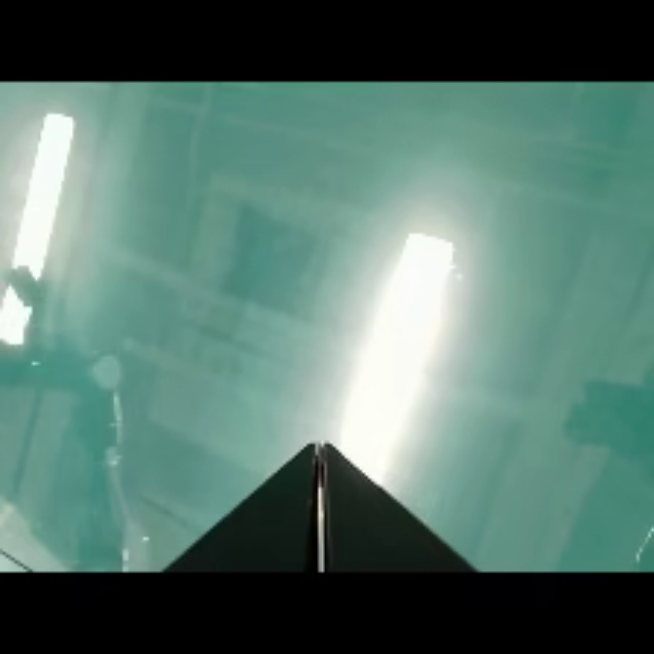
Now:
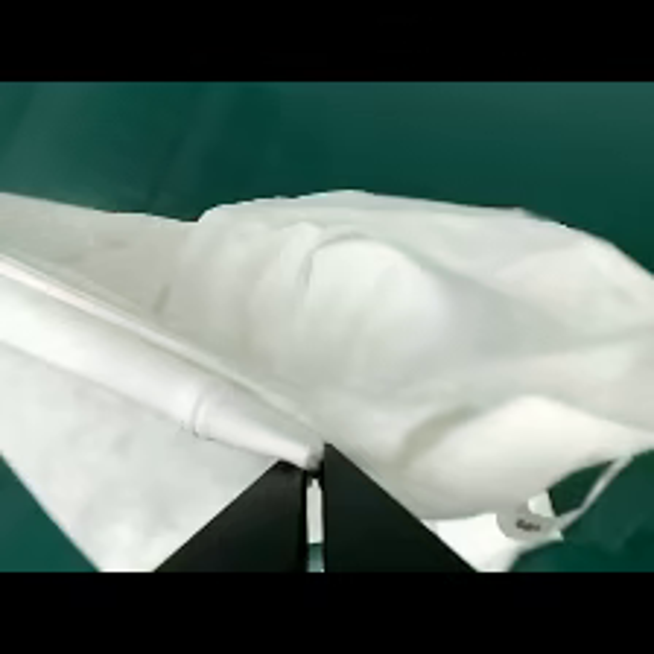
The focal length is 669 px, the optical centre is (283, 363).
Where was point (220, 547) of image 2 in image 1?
on the gripper
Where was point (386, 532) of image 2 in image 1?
on the gripper
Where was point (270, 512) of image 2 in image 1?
on the gripper
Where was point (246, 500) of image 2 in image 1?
on the gripper
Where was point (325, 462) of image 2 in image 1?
on the gripper
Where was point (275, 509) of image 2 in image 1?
on the gripper
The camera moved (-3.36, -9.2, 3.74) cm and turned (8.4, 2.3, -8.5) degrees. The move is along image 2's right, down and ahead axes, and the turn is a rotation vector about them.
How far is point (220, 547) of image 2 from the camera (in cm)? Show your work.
Same point in image 1: it moves with the camera, so can't triangulate
Depth ≈ 11.1 cm
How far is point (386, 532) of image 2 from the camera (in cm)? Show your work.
Same point in image 1: it moves with the camera, so can't triangulate
Depth ≈ 11.5 cm
